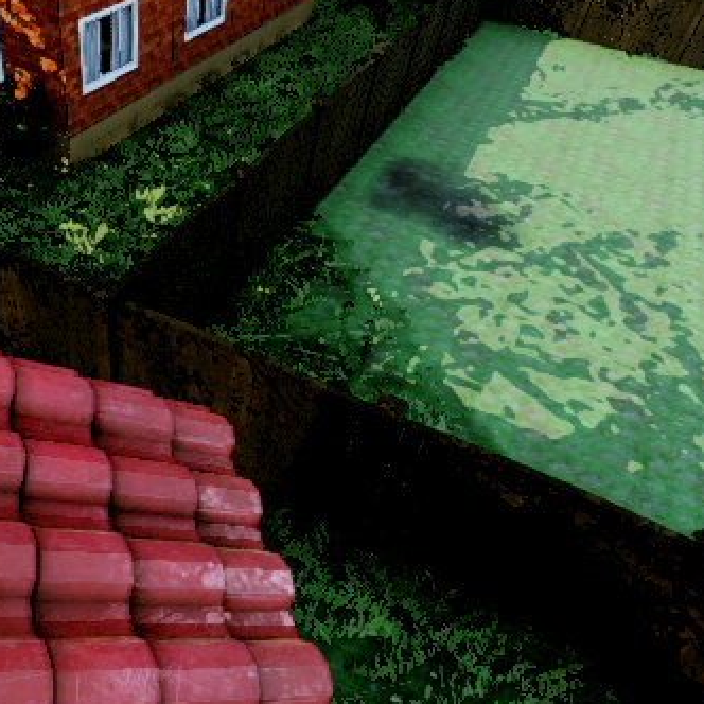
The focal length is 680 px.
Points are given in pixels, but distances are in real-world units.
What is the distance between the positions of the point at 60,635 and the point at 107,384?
179 centimetres

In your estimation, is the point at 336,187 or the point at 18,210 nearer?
the point at 18,210

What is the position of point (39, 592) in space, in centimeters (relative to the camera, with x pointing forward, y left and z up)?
(267, 134, -103)

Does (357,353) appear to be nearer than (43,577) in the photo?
No

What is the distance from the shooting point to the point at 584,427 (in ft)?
36.4

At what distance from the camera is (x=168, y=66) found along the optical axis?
1573 cm

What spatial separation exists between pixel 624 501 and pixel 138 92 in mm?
12561

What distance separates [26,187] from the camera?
12.8 metres

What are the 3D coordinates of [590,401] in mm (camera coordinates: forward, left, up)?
(11565, -3601, -817)

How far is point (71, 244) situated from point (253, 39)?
10.8m

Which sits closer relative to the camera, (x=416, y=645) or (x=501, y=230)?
(x=416, y=645)

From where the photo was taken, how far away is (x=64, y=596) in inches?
108

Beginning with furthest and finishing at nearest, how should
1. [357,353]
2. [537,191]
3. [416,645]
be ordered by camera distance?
[537,191]
[357,353]
[416,645]

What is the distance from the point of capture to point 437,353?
11676 millimetres

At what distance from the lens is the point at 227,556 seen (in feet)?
11.8

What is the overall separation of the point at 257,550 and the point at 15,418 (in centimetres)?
157

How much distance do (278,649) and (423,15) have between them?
16.6m

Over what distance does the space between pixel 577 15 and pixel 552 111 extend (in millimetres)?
7302

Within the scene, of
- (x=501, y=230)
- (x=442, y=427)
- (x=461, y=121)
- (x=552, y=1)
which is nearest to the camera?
(x=442, y=427)

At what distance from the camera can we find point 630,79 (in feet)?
78.1

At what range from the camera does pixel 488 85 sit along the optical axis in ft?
70.2

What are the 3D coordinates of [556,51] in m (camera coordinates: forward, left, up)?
(24.79, -6.49, 9.97)

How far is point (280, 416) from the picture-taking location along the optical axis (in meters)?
7.52
